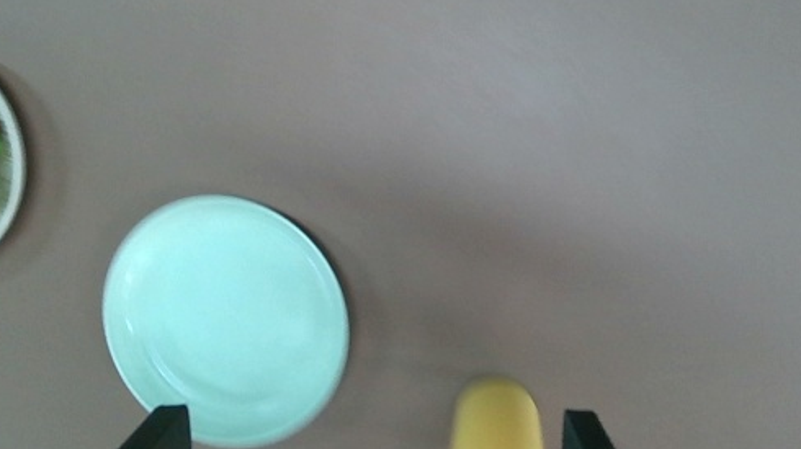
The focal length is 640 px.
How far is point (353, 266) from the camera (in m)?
0.498
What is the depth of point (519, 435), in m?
0.415
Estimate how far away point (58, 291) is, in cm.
53.5
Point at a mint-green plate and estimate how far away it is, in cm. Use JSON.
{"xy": [226, 311], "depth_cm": 50.9}
